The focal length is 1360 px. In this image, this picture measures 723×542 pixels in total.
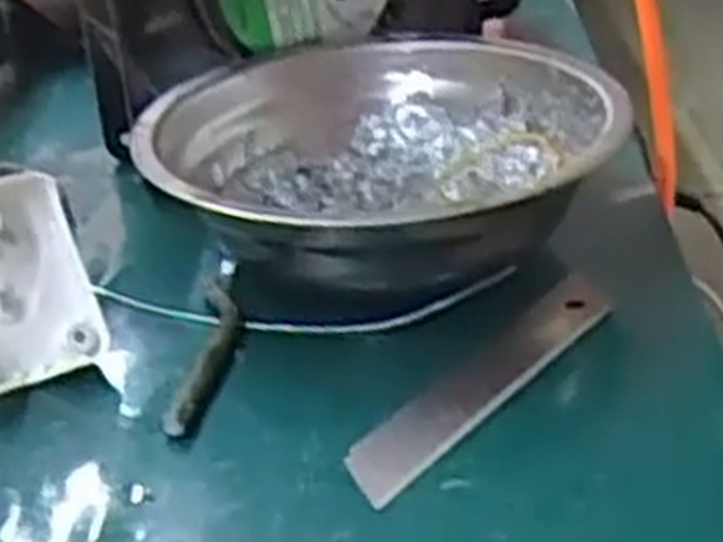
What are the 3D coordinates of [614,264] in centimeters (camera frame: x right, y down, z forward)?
(6.7, -0.2, 35.7)

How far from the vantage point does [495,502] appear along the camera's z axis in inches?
10.77

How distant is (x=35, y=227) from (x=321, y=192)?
0.089 meters

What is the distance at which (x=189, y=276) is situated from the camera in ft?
1.230

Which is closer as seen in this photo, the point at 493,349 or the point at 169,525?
the point at 169,525

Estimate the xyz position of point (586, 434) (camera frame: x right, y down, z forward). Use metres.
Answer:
(0.049, 0.036, 0.295)

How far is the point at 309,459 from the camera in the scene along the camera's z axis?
29.1cm

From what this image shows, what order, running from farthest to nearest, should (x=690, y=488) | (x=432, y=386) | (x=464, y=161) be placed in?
1. (x=464, y=161)
2. (x=432, y=386)
3. (x=690, y=488)

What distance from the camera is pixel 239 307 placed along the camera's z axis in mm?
346

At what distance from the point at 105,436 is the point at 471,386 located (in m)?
0.084

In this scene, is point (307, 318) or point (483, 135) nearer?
point (307, 318)

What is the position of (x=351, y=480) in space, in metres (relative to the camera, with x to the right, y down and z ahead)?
(-0.002, 0.044, 0.284)

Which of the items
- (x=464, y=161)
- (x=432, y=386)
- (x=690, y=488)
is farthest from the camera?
(x=464, y=161)

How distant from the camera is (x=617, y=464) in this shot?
11.20 inches

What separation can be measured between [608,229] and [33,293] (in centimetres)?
15.3

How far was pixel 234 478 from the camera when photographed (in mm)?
289

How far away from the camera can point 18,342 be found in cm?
32.8

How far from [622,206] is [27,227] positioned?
0.164 metres

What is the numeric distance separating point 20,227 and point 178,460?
7.8 centimetres

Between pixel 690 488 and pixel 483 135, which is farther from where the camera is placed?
pixel 483 135

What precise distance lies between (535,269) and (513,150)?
5.7 cm

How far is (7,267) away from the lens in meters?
0.333

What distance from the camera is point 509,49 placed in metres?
0.404
